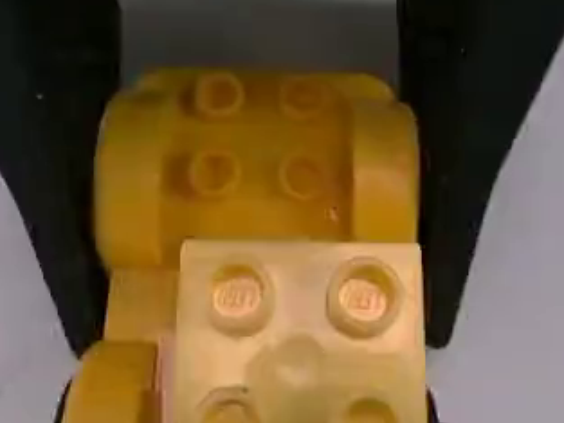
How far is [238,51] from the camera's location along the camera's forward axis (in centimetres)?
16.5

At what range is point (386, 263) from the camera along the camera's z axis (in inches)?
3.62

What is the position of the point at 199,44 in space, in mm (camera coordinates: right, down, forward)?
(-19, -39, 166)

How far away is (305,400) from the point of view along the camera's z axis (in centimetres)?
8.7

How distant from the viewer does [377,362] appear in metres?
0.089

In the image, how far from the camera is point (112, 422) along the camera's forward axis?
103 mm

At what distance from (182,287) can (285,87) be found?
46mm

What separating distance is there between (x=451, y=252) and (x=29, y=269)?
8.5cm

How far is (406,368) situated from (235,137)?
0.173 feet

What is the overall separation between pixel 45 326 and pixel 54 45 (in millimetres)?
59

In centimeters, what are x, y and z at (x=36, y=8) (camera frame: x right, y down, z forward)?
(-3.6, -3.0, 10.4)

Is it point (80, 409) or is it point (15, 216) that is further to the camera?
point (15, 216)

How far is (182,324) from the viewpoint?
0.299 ft

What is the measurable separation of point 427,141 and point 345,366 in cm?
5.0

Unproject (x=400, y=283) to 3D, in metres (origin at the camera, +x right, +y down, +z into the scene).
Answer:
(0.016, 0.009, 0.092)

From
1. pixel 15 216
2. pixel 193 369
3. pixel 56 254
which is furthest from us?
pixel 15 216

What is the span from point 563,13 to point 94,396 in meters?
0.089

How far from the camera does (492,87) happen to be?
0.105 metres

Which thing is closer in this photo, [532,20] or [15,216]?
[532,20]

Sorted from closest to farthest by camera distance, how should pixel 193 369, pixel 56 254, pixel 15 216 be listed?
1. pixel 193 369
2. pixel 56 254
3. pixel 15 216

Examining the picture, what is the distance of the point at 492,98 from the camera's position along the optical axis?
0.348 feet

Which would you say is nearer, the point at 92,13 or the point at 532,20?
the point at 532,20

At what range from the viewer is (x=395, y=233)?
0.113 m
